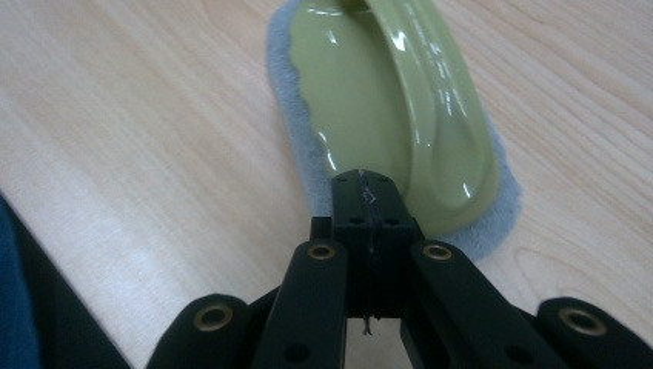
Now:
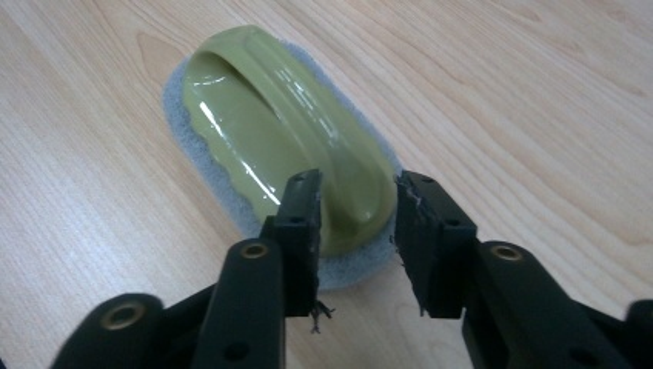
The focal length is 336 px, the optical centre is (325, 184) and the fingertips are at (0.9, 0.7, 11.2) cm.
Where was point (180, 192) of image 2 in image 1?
[264, 140]
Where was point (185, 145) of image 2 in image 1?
[276, 72]
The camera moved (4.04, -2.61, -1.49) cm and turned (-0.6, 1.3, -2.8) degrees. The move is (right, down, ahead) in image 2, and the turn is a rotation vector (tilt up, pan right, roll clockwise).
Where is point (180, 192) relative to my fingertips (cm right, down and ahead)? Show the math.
In image 1: (264, 140)
Lens distortion: small
With the camera's turn undone = (264, 140) rotated by (0.6, -1.3, 2.8) degrees = (258, 133)
Parallax in x = 258 − 180 = 78 px
Pixels from centre = 258 − 325 = -67 px
Depth = (focal length × move right − pixels from centre × move ahead) / parallax = (336 × 4.04 − (-67) × (-1.49)) / 78 = (1357.44 − 99.83) / 78 = 1257.61 / 78 = 16.1 cm
Right of the camera = (x − centre x) × depth / focal length = (180 − 325) × 16.1 / 336 = -6.9 cm
Down from the camera = (y − centre y) × depth / focal length = (192 − 184) × 16.1 / 336 = 0.4 cm
From the fingertips = (right, down, depth) − fingertips = (-6.9, 0.4, 16.1) − (0.9, 0.7, 11.2) = (-7.8, -0.3, 4.9) cm
Between the fingers? no
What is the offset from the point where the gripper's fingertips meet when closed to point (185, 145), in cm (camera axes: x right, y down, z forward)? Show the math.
In image 1: (276, 72)
Lens distortion: small
With the camera's turn undone = (276, 72) rotated by (0.6, -1.3, 2.8) degrees = (274, 65)
Parallax in x = 274 − 185 = 89 px
Pixels from centre = 274 − 325 = -51 px
Depth = (focal length × move right − pixels from centre × move ahead) / parallax = (336 × 4.04 − (-51) × (-1.49)) / 89 = (1357.44 − 75.99) / 89 = 1281.45 / 89 = 14.4 cm
Right of the camera = (x − centre x) × depth / focal length = (185 − 325) × 14.4 / 336 = -6.0 cm
Down from the camera = (y − centre y) × depth / focal length = (145 − 184) × 14.4 / 336 = -1.7 cm
From the fingertips = (right, down, depth) − fingertips = (-6.0, -1.7, 14.4) − (0.9, 0.7, 11.2) = (-6.9, -2.4, 3.2) cm
Between the fingers? no
